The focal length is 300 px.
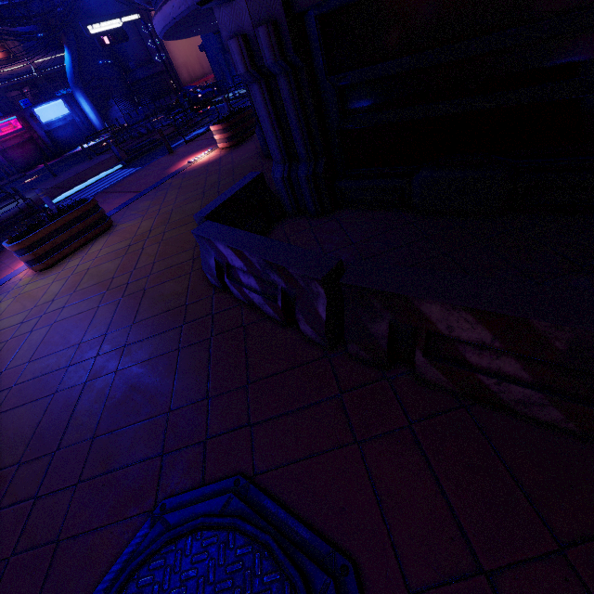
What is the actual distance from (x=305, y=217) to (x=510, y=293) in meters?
3.93

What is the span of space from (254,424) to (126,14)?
33.6 m

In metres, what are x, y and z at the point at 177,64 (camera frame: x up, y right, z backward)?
(31.09, -15.95, -39.72)

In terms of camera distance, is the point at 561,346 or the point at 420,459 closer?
the point at 561,346

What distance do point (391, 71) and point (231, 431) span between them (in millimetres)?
4514

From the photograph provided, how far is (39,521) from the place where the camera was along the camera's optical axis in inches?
105

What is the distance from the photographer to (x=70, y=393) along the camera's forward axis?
12.5ft

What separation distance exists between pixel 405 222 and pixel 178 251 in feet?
13.9

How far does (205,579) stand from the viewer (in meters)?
1.94

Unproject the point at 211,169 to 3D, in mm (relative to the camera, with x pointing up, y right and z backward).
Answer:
(4169, -2805, -9703)

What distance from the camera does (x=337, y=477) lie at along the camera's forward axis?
223 centimetres

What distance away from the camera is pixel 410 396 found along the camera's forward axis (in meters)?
2.51

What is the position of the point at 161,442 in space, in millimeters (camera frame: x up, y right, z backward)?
(-1416, -1316, -2895)

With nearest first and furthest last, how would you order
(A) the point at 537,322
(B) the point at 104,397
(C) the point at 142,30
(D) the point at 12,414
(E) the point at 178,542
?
(A) the point at 537,322 → (E) the point at 178,542 → (B) the point at 104,397 → (D) the point at 12,414 → (C) the point at 142,30

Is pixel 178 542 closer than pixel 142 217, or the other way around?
pixel 178 542

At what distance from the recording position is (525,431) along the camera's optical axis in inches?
82.7

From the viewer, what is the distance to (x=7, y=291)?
23.2 ft

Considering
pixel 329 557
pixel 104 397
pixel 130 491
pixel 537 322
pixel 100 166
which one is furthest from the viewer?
pixel 100 166

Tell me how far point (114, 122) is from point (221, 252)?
4527 cm

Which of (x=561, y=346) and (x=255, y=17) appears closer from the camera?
(x=561, y=346)

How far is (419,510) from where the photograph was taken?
6.42 feet

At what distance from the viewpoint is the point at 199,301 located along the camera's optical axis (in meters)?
4.45

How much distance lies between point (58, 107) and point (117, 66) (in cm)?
881
